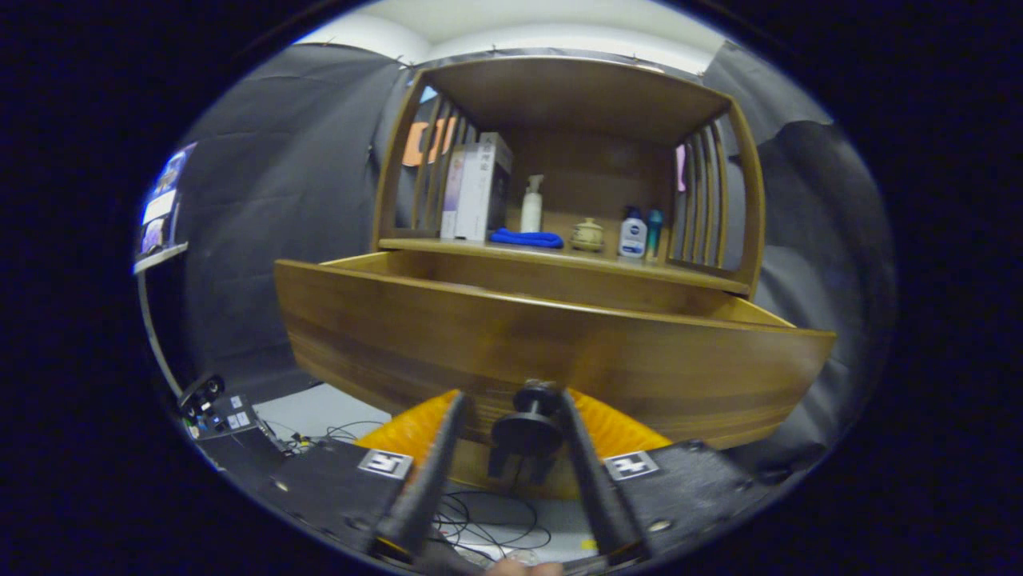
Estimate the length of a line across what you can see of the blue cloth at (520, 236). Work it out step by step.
Real size ~ 14.2 cm
Opposite edges: (492, 234), (562, 241)
Size in the image = sqrt((562 - 492)**2 + (241 - 234)**2) = 70 px
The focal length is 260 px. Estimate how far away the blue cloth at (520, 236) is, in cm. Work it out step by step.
Distance = focal length * real size / size in the image = 260 * 14.2 / 70 = 52.7 cm
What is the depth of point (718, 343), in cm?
12.5
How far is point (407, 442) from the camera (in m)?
0.079
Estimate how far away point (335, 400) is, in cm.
80.1
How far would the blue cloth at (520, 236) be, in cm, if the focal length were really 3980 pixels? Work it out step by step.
Distance = focal length * real size / size in the image = 3980 * 14.2 / 70 = 807.4 cm
